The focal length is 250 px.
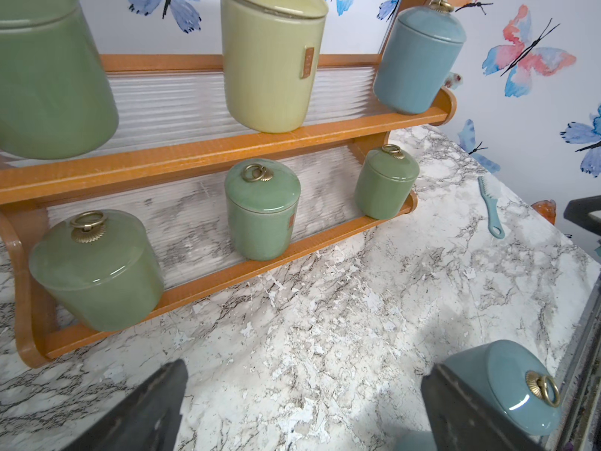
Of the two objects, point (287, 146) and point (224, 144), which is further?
point (287, 146)

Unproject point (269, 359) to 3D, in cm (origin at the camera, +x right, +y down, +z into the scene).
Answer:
(-3.3, 13.6, 27.2)

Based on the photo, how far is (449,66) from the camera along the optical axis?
26.8 cm

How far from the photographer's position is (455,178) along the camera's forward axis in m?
0.540

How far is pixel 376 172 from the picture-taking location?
1.102ft

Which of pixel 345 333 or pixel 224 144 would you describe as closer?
pixel 224 144

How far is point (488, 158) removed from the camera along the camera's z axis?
25.14 inches

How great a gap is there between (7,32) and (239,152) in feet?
0.413

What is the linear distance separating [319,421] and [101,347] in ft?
0.737

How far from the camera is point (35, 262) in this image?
0.177m

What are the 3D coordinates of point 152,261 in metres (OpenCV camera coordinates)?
(-0.132, 0.030, 0.225)

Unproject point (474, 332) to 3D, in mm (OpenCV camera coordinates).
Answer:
(241, 139, 346)

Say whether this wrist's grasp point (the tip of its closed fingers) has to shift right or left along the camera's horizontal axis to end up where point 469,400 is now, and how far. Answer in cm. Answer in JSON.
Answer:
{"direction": "right", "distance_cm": 4.8}

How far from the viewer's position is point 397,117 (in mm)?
297

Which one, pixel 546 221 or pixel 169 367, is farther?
pixel 546 221

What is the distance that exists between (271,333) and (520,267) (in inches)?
17.51

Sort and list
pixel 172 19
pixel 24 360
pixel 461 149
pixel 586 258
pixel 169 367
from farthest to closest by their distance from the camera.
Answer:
pixel 461 149
pixel 586 258
pixel 172 19
pixel 24 360
pixel 169 367

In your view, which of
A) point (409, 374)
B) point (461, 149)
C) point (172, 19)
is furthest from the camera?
point (461, 149)

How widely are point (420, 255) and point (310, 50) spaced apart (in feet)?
1.071

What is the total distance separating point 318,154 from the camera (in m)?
0.464

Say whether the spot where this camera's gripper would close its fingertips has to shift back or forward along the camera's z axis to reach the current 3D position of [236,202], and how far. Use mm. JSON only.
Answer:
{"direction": "forward", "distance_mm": 153}

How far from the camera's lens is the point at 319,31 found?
0.606 ft

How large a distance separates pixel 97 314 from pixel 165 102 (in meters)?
0.178

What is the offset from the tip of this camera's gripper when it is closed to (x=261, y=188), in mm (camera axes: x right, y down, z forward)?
(-40, -86, 159)

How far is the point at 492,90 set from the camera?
0.590m

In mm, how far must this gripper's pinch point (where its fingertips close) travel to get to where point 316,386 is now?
205

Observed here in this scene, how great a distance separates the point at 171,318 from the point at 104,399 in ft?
0.260
